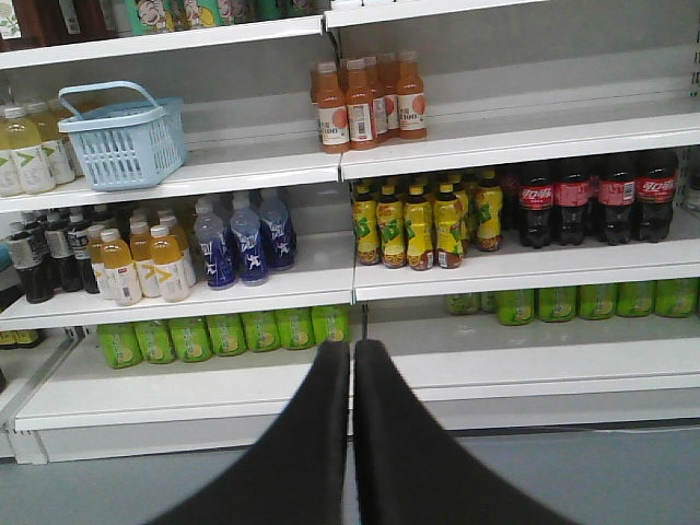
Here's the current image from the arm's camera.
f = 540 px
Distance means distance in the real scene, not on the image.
The vector from the spot at (x=528, y=220) to the spot at (x=668, y=59) has a length of 0.5 metres.
The distance between the lens and the spot at (x=571, y=447) is 1.3 metres.
Of the pair the spot at (x=528, y=220) and the spot at (x=323, y=241), the one farther out is the spot at (x=323, y=241).
